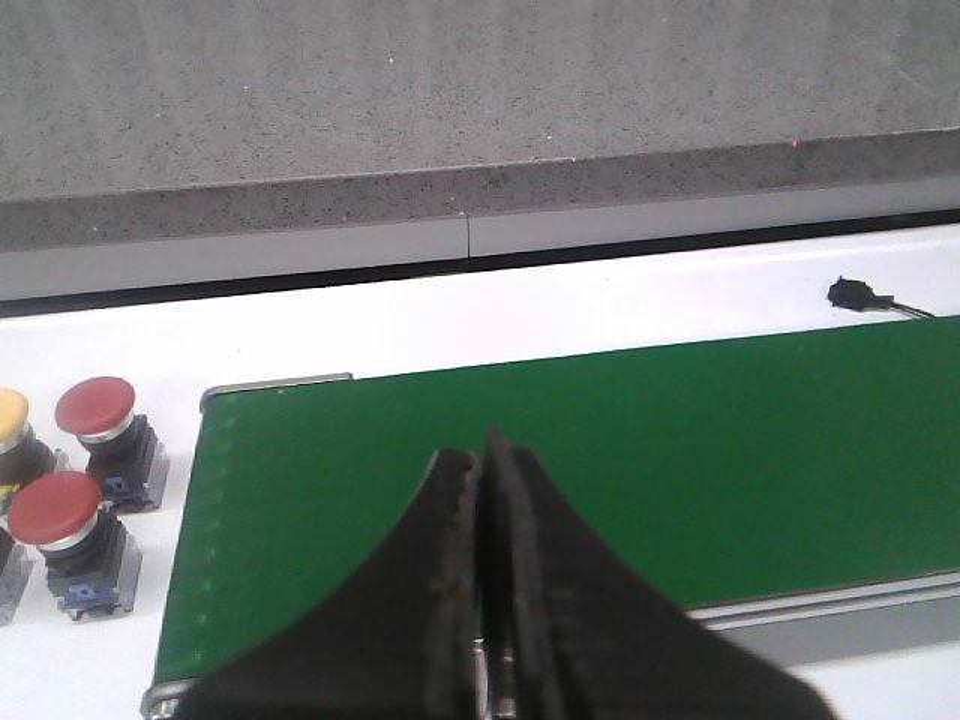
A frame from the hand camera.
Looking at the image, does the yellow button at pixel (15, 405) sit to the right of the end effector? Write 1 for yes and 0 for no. 0
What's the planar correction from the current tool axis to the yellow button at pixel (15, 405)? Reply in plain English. The alignment correction needed for the yellow button at pixel (15, 405) in the gripper frame is 23.4 cm to the left and 9.8 cm down.
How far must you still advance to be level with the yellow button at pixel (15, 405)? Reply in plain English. The approach depth from the fingertips to the yellow button at pixel (15, 405) is about 24.9 cm.
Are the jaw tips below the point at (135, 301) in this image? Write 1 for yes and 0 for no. 1.
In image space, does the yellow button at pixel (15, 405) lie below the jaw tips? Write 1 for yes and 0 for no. 0.
